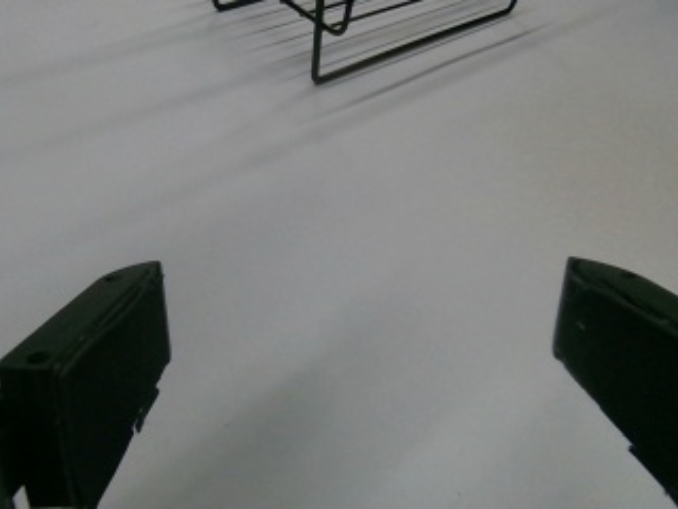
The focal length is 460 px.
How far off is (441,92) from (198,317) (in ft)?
0.650

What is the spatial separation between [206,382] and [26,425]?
0.092 m

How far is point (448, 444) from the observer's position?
0.147 m

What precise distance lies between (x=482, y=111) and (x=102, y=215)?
0.684ft

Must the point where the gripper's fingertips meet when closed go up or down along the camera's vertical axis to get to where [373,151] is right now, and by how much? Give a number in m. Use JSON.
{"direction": "up", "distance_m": 0.059}

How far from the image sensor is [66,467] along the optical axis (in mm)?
60

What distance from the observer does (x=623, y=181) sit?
9.54 inches

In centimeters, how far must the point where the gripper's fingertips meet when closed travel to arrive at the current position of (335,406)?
5.5

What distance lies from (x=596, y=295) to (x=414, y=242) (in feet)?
0.383

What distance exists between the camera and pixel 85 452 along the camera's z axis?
2.49 inches

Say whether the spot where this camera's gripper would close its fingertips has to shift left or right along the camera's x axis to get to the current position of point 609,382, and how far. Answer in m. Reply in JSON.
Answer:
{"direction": "right", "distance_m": 0.044}

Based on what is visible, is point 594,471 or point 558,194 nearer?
point 594,471

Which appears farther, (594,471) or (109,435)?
(594,471)

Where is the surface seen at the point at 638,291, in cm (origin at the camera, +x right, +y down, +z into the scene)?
(5.0, 0.6, 7.9)

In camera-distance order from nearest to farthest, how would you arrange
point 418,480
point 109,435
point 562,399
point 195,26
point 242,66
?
point 109,435
point 418,480
point 562,399
point 242,66
point 195,26

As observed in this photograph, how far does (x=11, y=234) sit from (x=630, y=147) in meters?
0.309

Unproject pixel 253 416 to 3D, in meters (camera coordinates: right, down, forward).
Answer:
(-0.027, 0.051, 0.144)

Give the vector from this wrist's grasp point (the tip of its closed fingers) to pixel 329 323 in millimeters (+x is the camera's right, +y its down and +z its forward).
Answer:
(-7, 18, 55)

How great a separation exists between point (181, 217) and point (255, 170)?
43mm

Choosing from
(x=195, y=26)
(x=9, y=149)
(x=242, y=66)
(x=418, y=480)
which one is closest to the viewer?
(x=418, y=480)

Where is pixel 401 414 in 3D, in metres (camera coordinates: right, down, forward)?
(0.020, 0.052, 0.151)

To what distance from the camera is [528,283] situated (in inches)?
7.57

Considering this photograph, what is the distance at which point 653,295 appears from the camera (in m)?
0.078

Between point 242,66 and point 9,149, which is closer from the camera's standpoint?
point 9,149

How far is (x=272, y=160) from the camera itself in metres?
0.220

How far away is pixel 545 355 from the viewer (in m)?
0.172

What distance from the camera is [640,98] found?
0.978 ft
